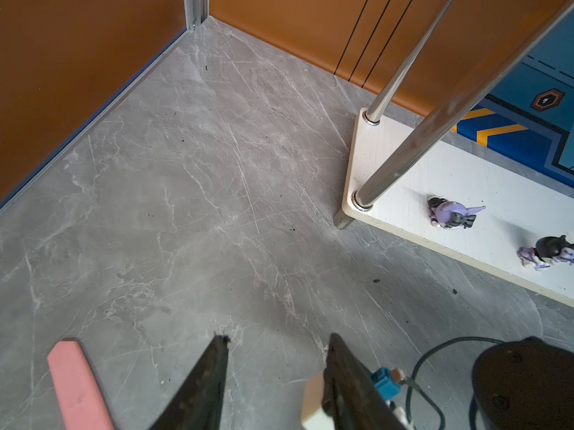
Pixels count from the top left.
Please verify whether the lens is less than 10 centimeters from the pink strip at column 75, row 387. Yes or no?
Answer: no
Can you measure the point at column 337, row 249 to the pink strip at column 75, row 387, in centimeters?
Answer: 31.7
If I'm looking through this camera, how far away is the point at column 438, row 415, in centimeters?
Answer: 29.9
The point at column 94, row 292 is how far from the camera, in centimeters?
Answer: 25.5
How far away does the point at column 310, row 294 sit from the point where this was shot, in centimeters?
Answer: 31.8
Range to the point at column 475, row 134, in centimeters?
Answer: 60.1
